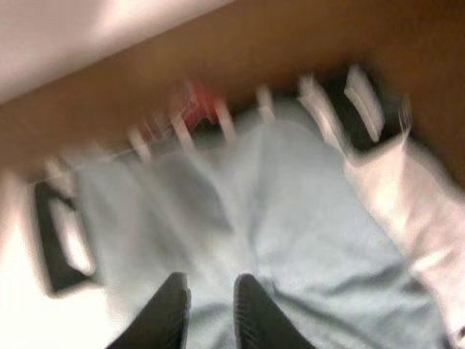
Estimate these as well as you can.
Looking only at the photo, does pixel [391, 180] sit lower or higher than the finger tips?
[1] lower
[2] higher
[2] higher

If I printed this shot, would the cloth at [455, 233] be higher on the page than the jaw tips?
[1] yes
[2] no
[1] yes

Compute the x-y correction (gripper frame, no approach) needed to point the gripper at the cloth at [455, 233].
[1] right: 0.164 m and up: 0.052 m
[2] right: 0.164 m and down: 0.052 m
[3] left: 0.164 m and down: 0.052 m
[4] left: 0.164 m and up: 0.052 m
[2] right: 0.164 m and down: 0.052 m

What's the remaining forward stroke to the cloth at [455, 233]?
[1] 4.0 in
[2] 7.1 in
[1] 4.0 in

